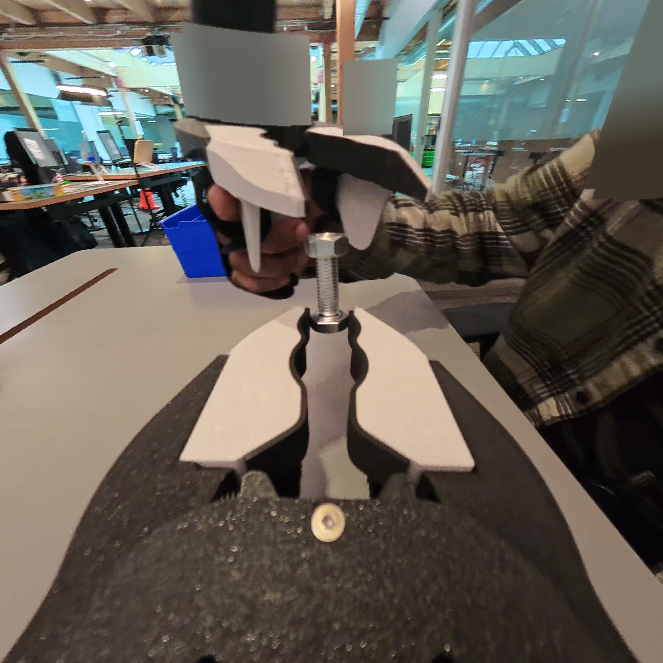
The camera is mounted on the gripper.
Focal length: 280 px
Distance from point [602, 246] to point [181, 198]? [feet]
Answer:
18.0 ft
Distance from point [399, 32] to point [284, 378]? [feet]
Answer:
22.8 ft
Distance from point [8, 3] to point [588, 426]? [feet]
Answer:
29.4 ft
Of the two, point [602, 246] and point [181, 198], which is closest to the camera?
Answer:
point [602, 246]
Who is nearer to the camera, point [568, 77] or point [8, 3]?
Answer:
point [568, 77]
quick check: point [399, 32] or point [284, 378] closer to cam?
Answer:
point [284, 378]
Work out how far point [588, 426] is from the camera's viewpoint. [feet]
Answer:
0.9 ft
